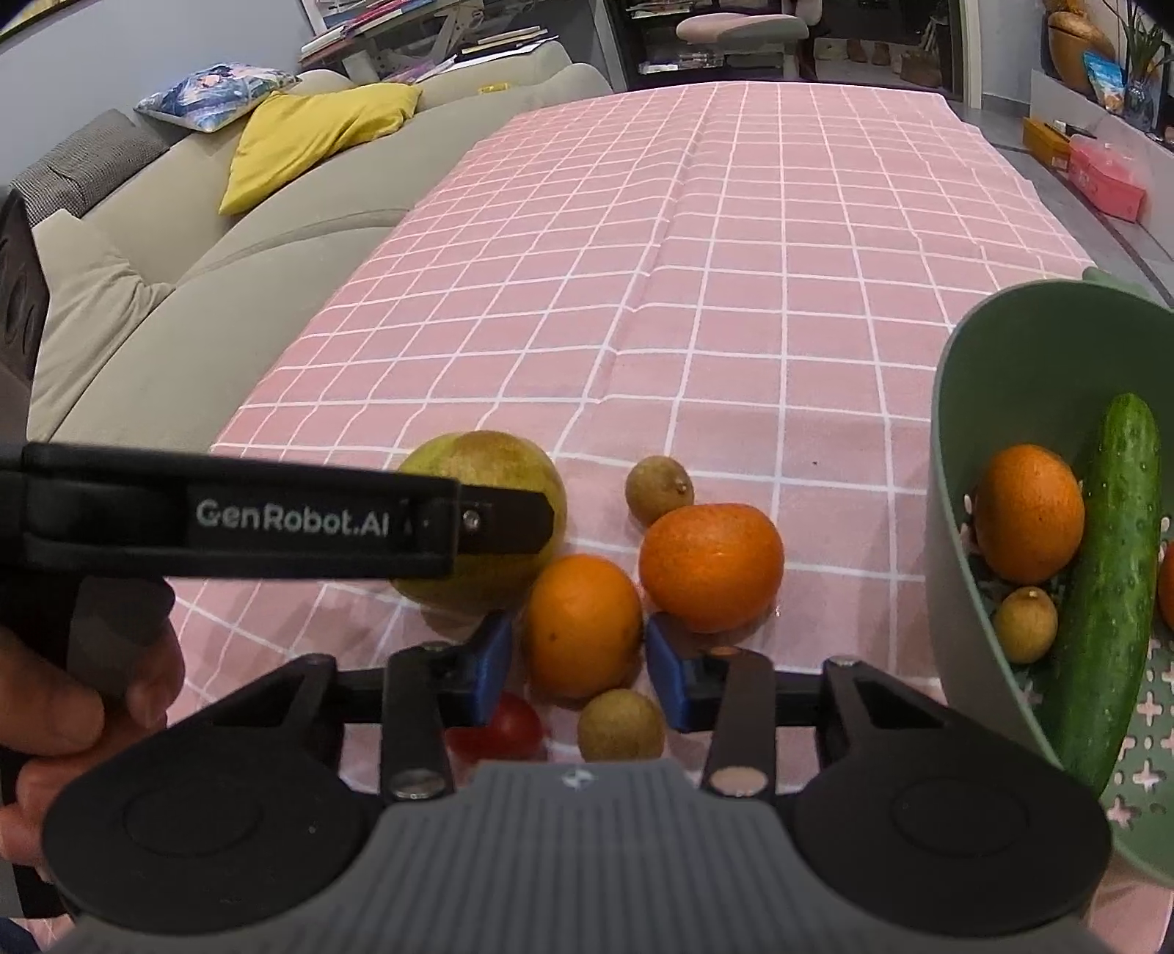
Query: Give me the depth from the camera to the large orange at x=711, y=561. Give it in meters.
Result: About 0.151 m.
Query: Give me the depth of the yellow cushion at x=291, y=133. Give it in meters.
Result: About 0.887 m.
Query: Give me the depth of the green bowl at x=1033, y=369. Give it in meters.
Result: About 0.141 m.
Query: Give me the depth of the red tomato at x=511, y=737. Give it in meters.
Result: About 0.152 m.
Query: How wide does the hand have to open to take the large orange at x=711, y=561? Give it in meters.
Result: About 0.043 m.
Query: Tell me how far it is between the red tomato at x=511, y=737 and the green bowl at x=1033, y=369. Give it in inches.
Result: About 8.5 in.
